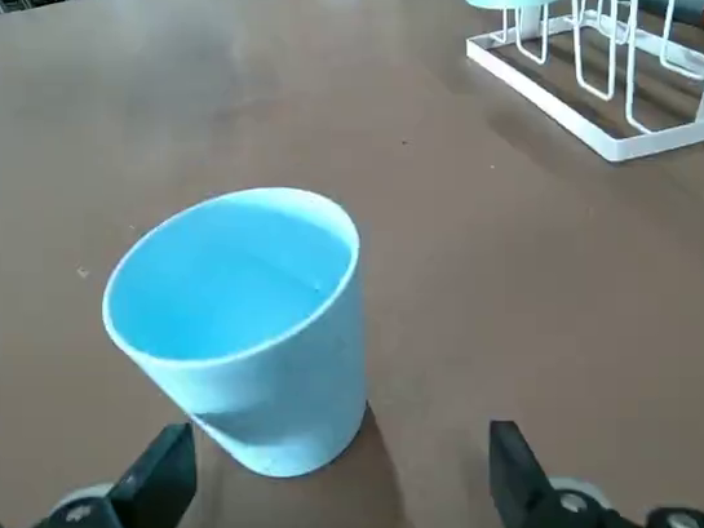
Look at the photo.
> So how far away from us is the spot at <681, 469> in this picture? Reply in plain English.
The camera sees the spot at <681, 469> at a depth of 162 mm.
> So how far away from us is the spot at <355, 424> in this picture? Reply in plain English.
The camera sees the spot at <355, 424> at a depth of 188 mm.
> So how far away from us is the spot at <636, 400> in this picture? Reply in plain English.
The camera sees the spot at <636, 400> at a depth of 183 mm.
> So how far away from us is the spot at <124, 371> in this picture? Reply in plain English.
The camera sees the spot at <124, 371> at a depth of 237 mm.
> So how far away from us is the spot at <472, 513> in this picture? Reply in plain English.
The camera sees the spot at <472, 513> at a depth of 165 mm.
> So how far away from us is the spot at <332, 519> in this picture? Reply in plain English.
The camera sees the spot at <332, 519> at a depth of 171 mm.
